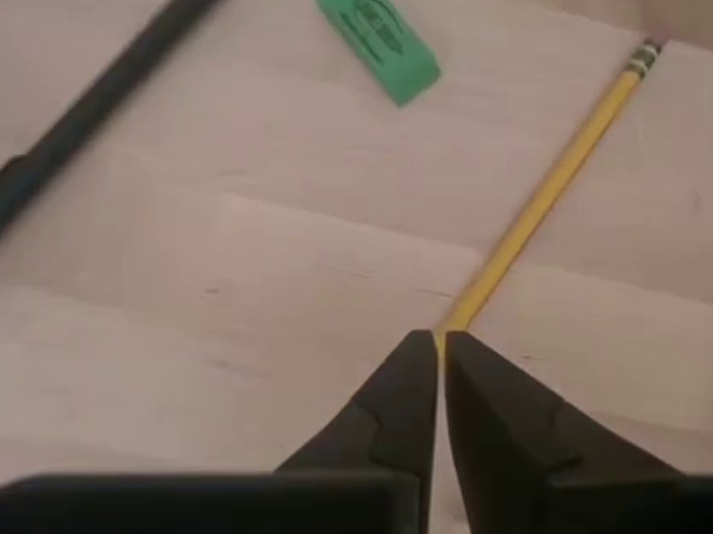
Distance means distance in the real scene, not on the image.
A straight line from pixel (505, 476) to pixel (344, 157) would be 14 cm long.
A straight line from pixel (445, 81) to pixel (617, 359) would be 12 cm long.
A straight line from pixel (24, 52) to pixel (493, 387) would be 20 cm long.
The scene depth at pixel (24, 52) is 20 cm.
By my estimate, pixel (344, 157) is 20 cm from the camera.
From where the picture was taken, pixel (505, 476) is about 7 cm away.
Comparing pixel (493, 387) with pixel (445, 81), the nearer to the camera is pixel (493, 387).
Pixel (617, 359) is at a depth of 19 cm.
